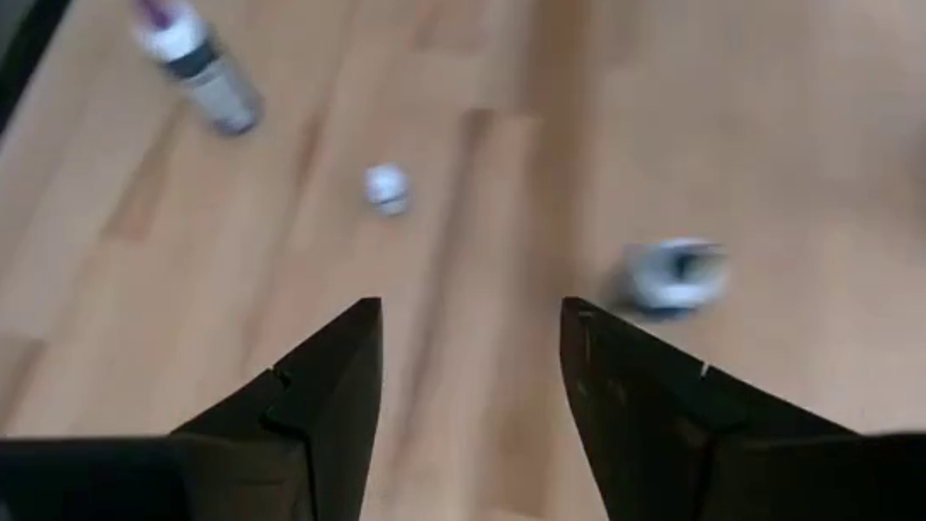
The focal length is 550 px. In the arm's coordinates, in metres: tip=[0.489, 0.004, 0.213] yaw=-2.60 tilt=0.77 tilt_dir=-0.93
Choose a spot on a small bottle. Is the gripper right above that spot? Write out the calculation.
Small bottle: pixel (174, 38)
Spot straight below the gripper: (474, 412)
Error right in the picture ~ -0.149 m
Error up in the picture ~ 0.176 m
Picture right, in the arm's axes = (cos(yaw), sin(yaw)) = (cos(-2.60), sin(-2.60)) = (-0.857, -0.516)
Picture up, in the arm's axes = (-sin(yaw), cos(yaw)) = (0.516, -0.857)
Move = error right * picture right + error up * picture up = -0.149 * (-0.857, -0.516) + 0.176 * (0.516, -0.857) = (0.219, -0.074) m
Goal = tip + move = (0.489, 0.004) + (0.219, -0.074) = (0.708, -0.070) m
Distance to move = sqrt(0.219**2 + (-0.074)**2) = 0.231 m
Lined up (within 0.02 m)? 0.231 >= 0.02, so no
